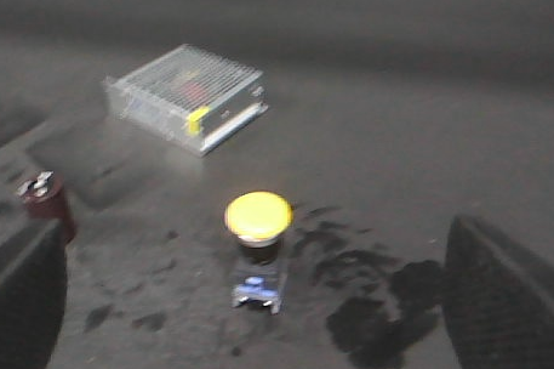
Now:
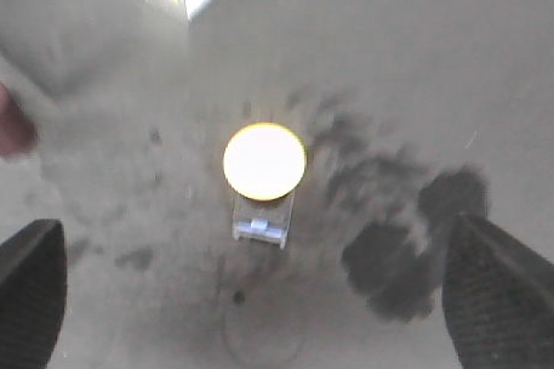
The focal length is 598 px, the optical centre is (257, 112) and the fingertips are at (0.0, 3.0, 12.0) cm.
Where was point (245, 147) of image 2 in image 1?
[245, 206]
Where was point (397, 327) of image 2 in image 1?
out of view
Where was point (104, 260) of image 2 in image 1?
[123, 322]
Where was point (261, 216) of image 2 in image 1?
[257, 273]
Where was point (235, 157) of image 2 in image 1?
[236, 212]
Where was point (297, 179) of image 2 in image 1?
[285, 225]
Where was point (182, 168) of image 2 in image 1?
[193, 256]
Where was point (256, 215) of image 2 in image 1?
[252, 272]
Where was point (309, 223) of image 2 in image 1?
[299, 297]
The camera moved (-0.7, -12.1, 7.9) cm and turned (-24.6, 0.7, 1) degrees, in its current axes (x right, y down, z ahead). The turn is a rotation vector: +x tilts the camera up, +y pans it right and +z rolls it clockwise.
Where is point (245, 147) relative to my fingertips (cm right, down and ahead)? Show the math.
Match in image 1: (245, 206)
Lens distortion: small
Corrected for the turn = (245, 206) rotated by (24.6, -0.7, -1) degrees = (237, -55)
Parallax in y = -55 - 147 = -202 px
Pixels from centre = -55 - 112 = -167 px
Depth = (focal length × move down - pixels from centre × move ahead) / parallax = (598 × (-12.1) - (-167) × 7.9) / (-202) = (-7235.8 - (-1319.3)) / (-202) = -5916.5 / (-202) = 29.3 cm
Right of the camera = (x - centre x) × depth / focal length = (245 - 257) × 29.3 / 598 = -0.6 cm
Down from the camera = (y - centre y) × depth / focal length = (147 - 112) × 29.3 / 598 = 1.7 cm
Offset = (right, down, depth) - fingertips = (-0.6, 1.7, 29.3) - (0.0, 3.0, 12.0) = (-0.6, -1.3, 17.3) cm
Between the fingers? no
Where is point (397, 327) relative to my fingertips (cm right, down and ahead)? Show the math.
Match in image 1: out of view, so can't triangulate
Estimated depth ≈ 31.7 cm
Right of the camera ≈ 7.3 cm
Down from the camera ≈ 11.3 cm
Offset = (right, down, depth) - fingertips = (7.3, 11.3, 31.7) - (0.0, 3.0, 12.0) = (7.3, 8.3, 19.7) cm
Between the fingers? no
